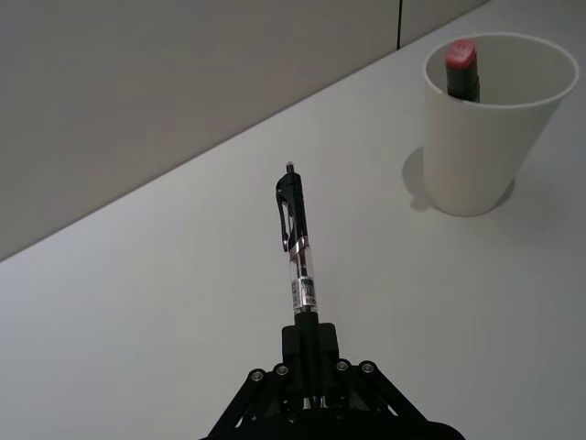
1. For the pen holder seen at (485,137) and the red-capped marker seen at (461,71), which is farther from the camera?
the pen holder
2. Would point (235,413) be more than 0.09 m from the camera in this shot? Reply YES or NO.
YES
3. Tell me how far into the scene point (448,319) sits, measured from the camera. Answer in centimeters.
about 24.2 cm
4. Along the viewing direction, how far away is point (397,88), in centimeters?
about 40.9 cm
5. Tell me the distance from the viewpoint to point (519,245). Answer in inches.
about 10.6 in
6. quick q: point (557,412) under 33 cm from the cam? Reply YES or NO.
YES
